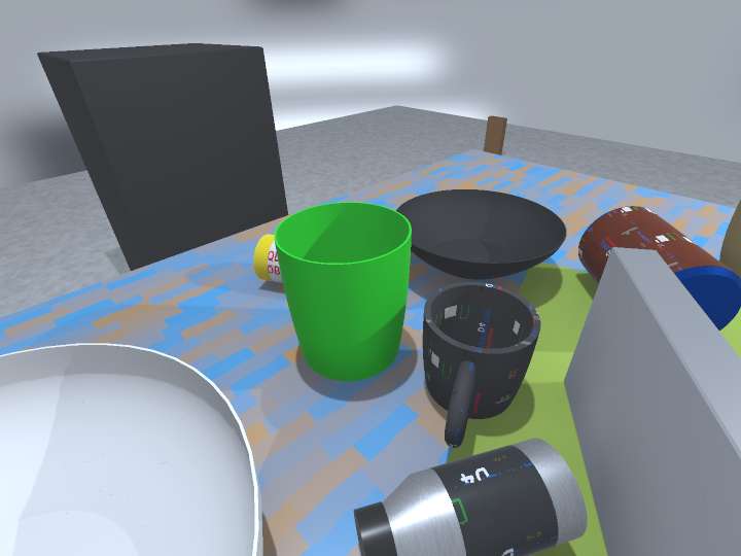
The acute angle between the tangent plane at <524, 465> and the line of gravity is 84 deg.
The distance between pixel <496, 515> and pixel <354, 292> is 0.131 metres.
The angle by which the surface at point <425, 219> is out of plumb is 46 deg.
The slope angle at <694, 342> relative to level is 0 deg.
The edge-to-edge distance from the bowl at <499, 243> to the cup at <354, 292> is 0.044 metres.
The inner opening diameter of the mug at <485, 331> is 0.063 metres.
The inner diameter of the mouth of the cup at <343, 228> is 0.088 metres.
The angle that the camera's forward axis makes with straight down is 56 deg.
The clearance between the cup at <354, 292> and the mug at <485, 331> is 0.016 metres.
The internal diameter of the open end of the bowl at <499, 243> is 0.163 metres.
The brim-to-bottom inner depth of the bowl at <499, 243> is 0.043 metres.
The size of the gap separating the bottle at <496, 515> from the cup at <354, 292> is 0.088 metres.
